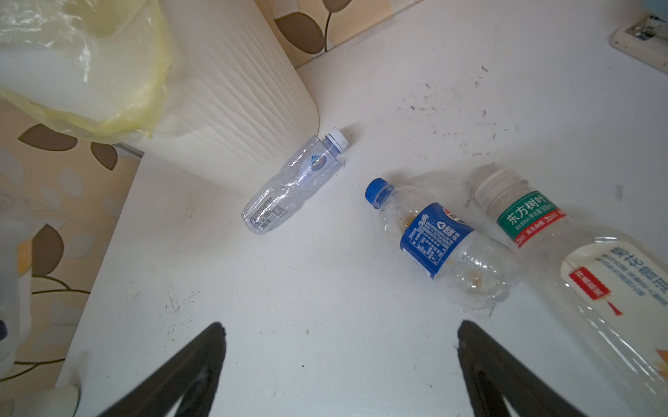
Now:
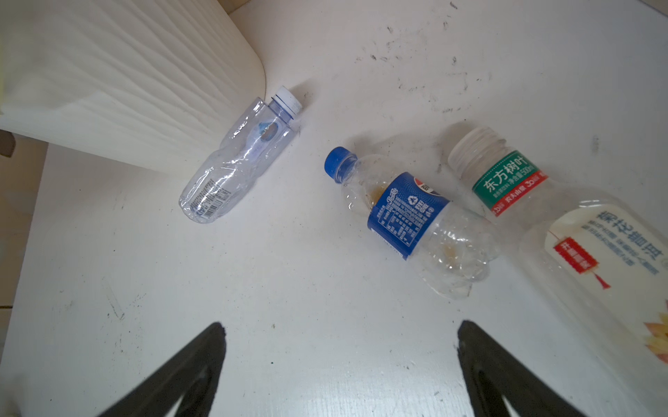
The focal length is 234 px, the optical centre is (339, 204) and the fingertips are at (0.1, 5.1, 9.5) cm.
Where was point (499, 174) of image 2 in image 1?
[520, 209]
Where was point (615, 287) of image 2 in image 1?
[627, 314]
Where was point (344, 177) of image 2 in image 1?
[381, 203]
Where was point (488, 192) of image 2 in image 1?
[510, 225]
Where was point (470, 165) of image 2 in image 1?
[494, 200]
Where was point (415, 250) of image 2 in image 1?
[441, 269]
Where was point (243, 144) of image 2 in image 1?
[297, 171]
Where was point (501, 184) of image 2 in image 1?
[522, 218]
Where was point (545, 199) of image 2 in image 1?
[562, 233]
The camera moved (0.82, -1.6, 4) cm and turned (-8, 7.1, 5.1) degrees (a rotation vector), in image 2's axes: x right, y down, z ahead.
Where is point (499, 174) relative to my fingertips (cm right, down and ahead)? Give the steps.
Match in image 1: (520, 209)
Lens distortion: small
Corrected for the turn = (520, 209) rotated by (8, -7.1, -5.1) degrees = (478, 163)
Disparity in x = 478 - 499 = -21 px
Pixels from centre = 478 - 339 = 139 px
Depth = (focal length · move right - pixels from centre · move ahead) / disparity = (234 · 0.82 - 139 · 4) / (-21) = (191.88 - 556) / (-21) = -364.12 / (-21) = 17.3 cm
Right of the camera ≈ 11.8 cm
Down from the camera ≈ -2.0 cm
From the fingertips = (right, down, depth) - fingertips = (11.8, -2.0, 17.3) - (0.1, 5.1, 9.5) = (11.7, -7.1, 7.8) cm
Between the fingers? no
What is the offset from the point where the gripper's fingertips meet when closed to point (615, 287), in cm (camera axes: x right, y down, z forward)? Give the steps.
Match in image 1: (627, 314)
Lens distortion: small
Corrected for the turn = (627, 314) rotated by (8, -7.1, -5.1) degrees = (559, 245)
Disparity in x = 559 - 615 = -56 px
Pixels from centre = 559 - 339 = 220 px
Depth = (focal length · move right - pixels from centre · move ahead) / disparity = (234 · 0.82 - 220 · 4) / (-56) = (191.88 - 880) / (-56) = -688.12 / (-56) = 12.3 cm
Right of the camera ≈ 14.6 cm
Down from the camera ≈ 4.1 cm
From the fingertips = (right, down, depth) - fingertips = (14.6, 4.1, 12.3) - (0.1, 5.1, 9.5) = (14.5, -1.0, 2.8) cm
Between the fingers? no
